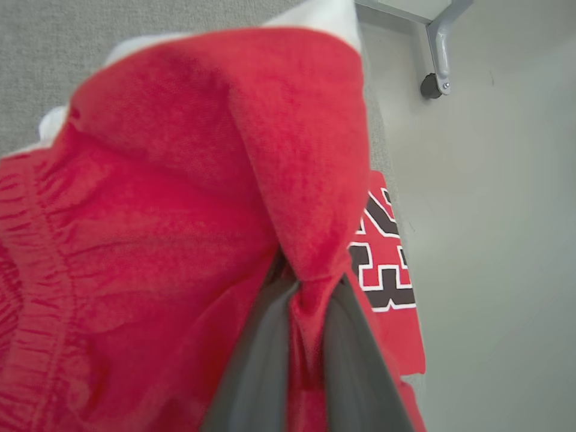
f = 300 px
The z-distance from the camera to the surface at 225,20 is 8.2 inches.
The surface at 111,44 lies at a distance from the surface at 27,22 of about 1.7 inches.
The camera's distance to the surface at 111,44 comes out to 6.7 inches.
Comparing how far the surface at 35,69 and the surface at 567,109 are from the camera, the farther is the surface at 567,109.
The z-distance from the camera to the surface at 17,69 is 5.8 inches.
